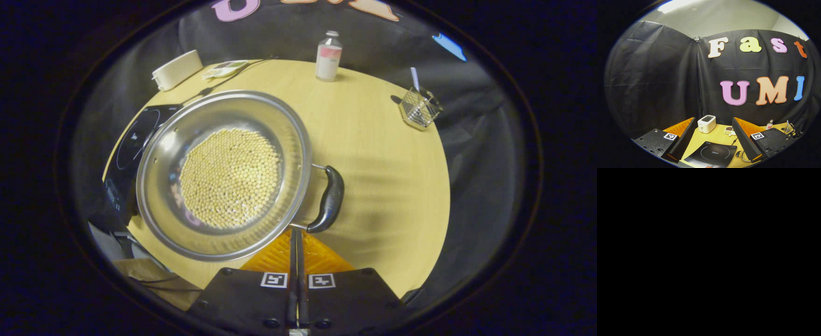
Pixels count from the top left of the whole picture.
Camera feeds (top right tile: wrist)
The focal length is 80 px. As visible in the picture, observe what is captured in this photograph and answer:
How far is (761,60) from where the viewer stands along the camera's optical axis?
541 mm

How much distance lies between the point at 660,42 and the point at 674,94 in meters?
0.536

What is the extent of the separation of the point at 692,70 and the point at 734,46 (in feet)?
1.867

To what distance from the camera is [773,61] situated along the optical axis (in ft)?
1.561

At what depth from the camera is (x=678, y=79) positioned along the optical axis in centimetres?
65.7

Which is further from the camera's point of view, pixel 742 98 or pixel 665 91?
pixel 742 98

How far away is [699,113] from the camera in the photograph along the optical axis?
872mm

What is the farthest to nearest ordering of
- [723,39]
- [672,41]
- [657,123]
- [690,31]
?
[690,31]
[723,39]
[672,41]
[657,123]

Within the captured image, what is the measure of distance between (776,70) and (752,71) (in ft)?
0.837

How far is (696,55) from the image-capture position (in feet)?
3.083

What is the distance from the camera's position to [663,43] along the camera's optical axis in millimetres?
472

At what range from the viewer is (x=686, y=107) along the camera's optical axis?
0.698m

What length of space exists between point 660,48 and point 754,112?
3.620ft

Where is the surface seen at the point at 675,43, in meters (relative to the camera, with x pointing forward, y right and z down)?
(0.613, -0.351, -0.478)

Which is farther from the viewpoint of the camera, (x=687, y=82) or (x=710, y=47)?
(x=710, y=47)

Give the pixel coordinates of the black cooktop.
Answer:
(714, 152)

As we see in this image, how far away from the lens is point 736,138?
1.567 feet

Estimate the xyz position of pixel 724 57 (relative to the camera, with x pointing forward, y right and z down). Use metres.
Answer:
(0.746, 0.169, -0.326)
